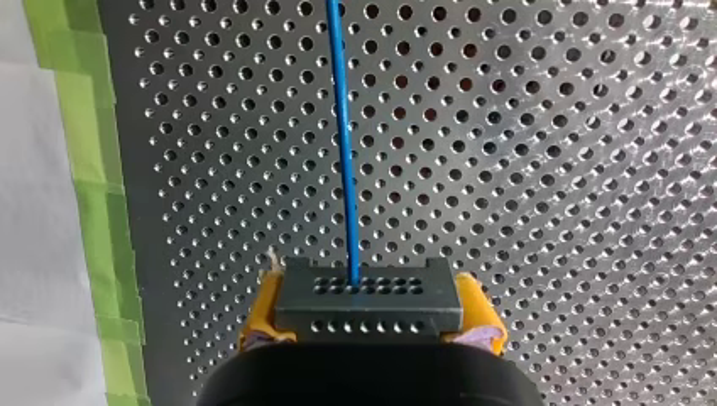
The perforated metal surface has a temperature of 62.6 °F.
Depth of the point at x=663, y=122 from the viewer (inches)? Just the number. 12
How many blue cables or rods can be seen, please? There is one blue cable or rod.
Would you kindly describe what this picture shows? A gripper with yellow-orange fingers is at a dark grey block with rows of holes, from which a thin blue cable or rod extends over a perforated metal surface edged with green tape.
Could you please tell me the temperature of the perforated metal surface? The perforated metal surface has a temperature of 62.6 °F.
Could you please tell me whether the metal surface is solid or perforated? Perforated with holes
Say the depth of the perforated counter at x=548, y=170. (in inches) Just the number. 13
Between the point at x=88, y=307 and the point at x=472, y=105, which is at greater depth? point at x=88, y=307
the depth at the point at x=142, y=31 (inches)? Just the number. 13
